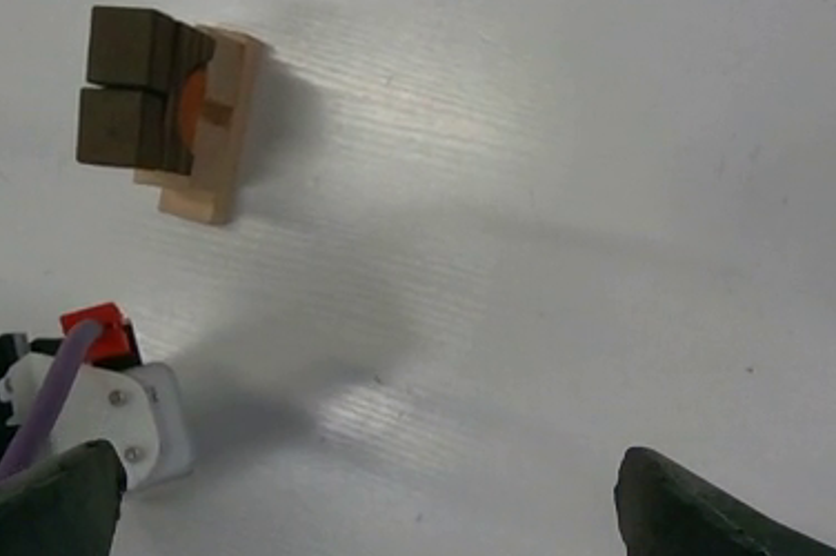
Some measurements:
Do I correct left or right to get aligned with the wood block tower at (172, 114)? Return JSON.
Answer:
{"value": "left"}
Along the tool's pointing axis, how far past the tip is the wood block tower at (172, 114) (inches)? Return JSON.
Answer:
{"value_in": 8.7}
